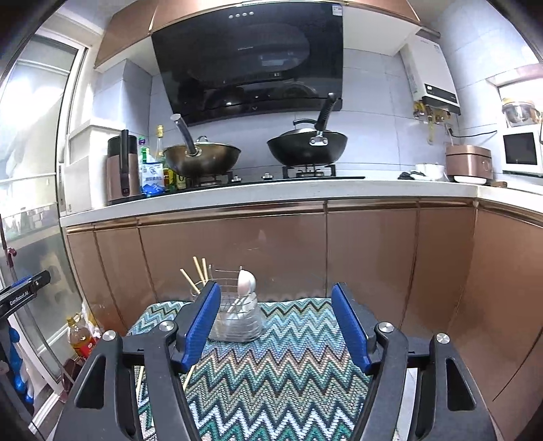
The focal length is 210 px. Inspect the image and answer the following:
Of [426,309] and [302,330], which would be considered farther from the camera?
[426,309]

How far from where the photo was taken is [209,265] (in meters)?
0.579

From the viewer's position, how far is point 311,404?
256mm

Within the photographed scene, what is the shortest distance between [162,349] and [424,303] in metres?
0.817

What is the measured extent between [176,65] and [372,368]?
1142 millimetres

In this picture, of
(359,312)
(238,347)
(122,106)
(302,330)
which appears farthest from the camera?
(122,106)

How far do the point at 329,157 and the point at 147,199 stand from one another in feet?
2.080

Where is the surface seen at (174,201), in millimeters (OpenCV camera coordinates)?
(-283, -82, 531)

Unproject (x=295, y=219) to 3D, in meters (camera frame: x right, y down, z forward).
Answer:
(0.048, -0.030, 0.538)

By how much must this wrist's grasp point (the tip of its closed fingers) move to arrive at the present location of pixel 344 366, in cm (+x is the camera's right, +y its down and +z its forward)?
(13.1, 22.7, 19.9)

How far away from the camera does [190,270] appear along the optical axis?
0.588m

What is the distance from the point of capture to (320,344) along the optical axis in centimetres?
39.8

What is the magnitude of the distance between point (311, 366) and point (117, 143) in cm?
89.1

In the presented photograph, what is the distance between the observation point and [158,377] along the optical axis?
0.157ft

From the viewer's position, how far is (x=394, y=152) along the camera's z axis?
100.7cm

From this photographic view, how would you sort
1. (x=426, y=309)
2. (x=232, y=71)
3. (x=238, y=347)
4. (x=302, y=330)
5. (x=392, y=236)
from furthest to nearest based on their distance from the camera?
(x=232, y=71), (x=426, y=309), (x=392, y=236), (x=302, y=330), (x=238, y=347)

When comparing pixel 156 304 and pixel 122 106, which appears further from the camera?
pixel 122 106

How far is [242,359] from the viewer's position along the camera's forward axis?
37.8 cm

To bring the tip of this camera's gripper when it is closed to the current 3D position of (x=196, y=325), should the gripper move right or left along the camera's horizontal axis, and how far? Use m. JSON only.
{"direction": "left", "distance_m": 0.035}

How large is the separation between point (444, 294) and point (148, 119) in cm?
178.7

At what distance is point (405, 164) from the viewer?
1018 mm

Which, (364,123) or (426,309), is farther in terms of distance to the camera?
(364,123)

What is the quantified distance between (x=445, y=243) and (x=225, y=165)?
865 mm

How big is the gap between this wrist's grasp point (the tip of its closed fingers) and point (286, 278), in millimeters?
464

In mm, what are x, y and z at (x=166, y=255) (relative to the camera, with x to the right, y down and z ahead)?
(-340, 76, 580)

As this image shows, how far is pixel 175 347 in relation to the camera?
0.217ft

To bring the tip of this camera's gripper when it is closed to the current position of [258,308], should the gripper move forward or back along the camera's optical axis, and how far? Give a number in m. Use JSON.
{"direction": "forward", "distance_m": 0.313}
